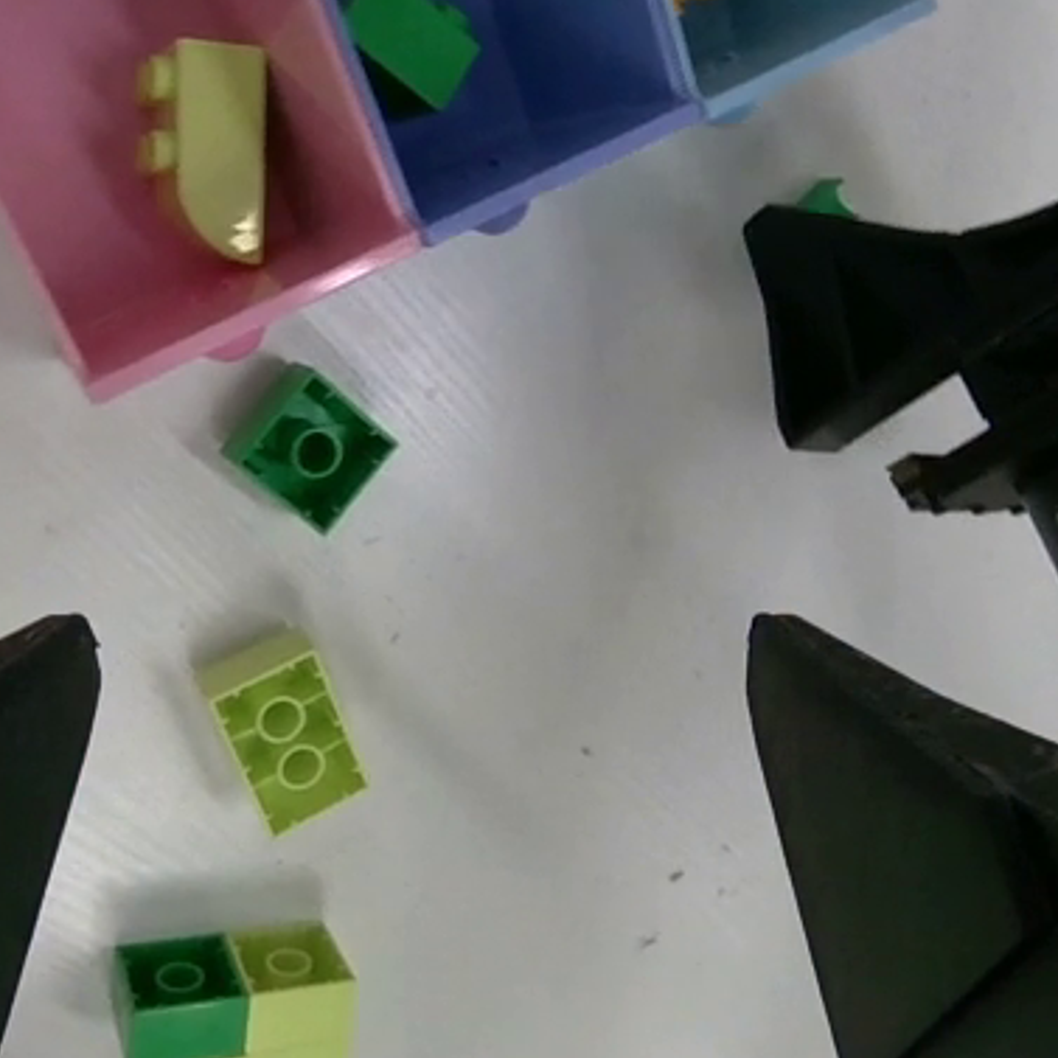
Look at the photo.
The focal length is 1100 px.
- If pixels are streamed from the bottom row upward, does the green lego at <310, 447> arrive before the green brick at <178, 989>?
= no
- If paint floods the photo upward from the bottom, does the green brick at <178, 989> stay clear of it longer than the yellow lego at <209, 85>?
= no
